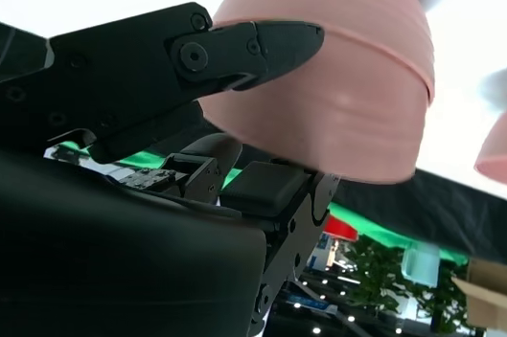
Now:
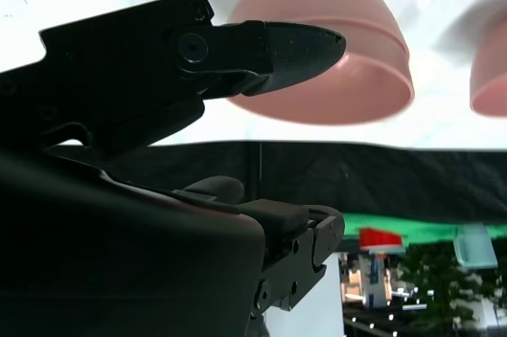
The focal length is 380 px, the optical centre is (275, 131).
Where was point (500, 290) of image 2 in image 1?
[430, 294]
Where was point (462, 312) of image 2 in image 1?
[388, 302]
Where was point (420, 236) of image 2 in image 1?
[375, 237]
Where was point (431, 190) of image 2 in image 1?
[403, 200]
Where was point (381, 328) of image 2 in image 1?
[312, 289]
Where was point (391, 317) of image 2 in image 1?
[325, 282]
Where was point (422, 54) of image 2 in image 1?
[445, 88]
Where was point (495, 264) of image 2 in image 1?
[434, 285]
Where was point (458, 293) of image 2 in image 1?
[391, 285]
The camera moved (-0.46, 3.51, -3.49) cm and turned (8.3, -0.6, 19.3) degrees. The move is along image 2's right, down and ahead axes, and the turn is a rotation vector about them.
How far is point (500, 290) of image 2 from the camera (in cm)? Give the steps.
In image 1: (430, 294)
Lens distortion: small
With the camera's turn undone = (430, 294) rotated by (-8.3, 0.6, -19.3) degrees = (503, 296)
Disparity in y = 296 - 290 = 6 px, too small to triangulate
Depth ≈ 331.7 cm
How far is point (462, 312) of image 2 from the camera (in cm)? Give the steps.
In image 1: (388, 302)
Lens distortion: small
With the camera's turn undone = (388, 302) rotated by (-8.3, 0.6, -19.3) degrees = (464, 320)
Disparity in y = 320 - 312 = 8 px, too small to triangulate
Depth ≈ 326.7 cm
